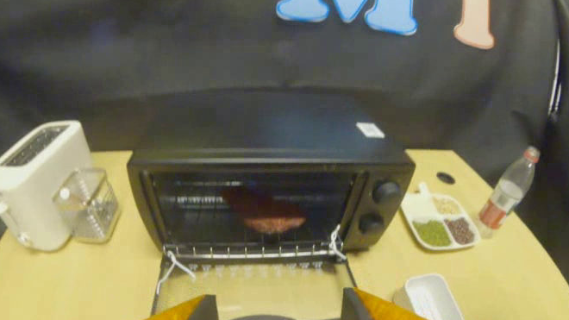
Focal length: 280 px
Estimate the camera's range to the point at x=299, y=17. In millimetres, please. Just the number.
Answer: 510
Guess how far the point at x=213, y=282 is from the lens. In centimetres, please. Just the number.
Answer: 34.2
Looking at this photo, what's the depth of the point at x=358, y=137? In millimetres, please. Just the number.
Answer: 356
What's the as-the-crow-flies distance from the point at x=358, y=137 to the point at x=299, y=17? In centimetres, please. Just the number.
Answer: 34.8
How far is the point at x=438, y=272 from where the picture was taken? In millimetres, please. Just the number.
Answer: 367
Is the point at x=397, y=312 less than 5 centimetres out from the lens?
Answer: No.
